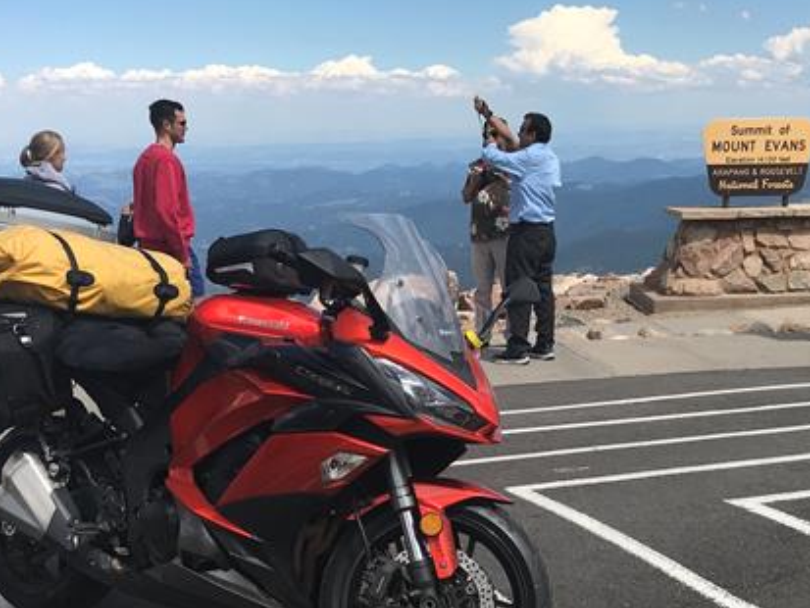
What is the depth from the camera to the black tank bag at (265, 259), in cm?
355.3
